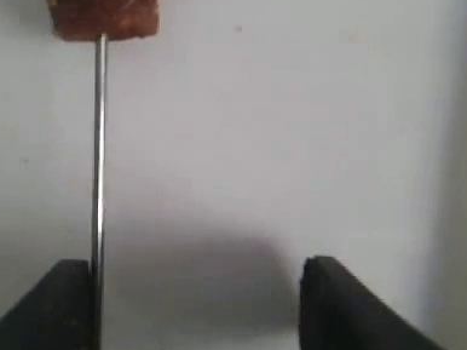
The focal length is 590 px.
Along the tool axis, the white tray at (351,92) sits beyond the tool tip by 0.7 inches.
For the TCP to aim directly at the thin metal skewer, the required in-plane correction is 0.8 inches left and 0.2 inches down.
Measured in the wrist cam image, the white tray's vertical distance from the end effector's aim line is 1.5 inches up.
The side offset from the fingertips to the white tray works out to 1.3 inches right.
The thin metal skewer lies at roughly 4.7 inches from the camera.
